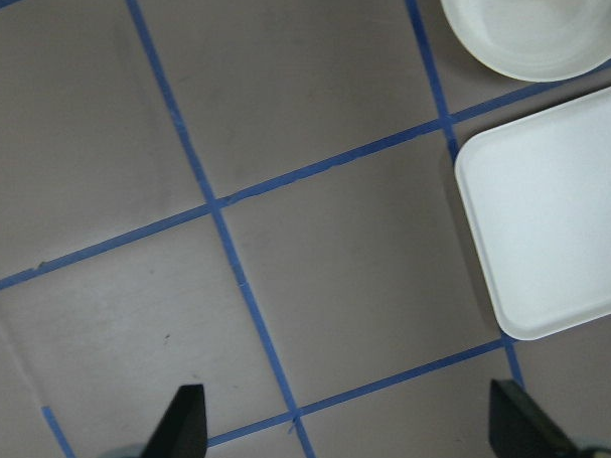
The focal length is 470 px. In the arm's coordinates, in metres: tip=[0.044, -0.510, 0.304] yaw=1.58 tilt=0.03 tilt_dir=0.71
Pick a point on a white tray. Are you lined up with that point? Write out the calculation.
White tray: pixel (544, 178)
Spot straight below the gripper: (317, 240)
Gap right in the image ~ 0.226 m
Gap up in the image ~ 0.058 m
Image right, in the arm's axes = (cos(yaw), sin(yaw)) = (cos(1.58), sin(1.58)) = (-0.009, 1.000)
Image up, in the arm's axes = (-sin(yaw), cos(yaw)) = (-1.000, -0.009)
Move = gap right * image right + gap up * image up = 0.226 * (-0.009, 1.000) + 0.058 * (-1.000, -0.009) = (-0.060, 0.225) m
Goal = tip + move = (0.044, -0.510) + (-0.060, 0.225) = (-0.016, -0.285) m
Length of the move = sqrt((-0.060)**2 + 0.225**2) = 0.233 m
Lined up (within 0.02 m)? 0.233 >= 0.02, so no
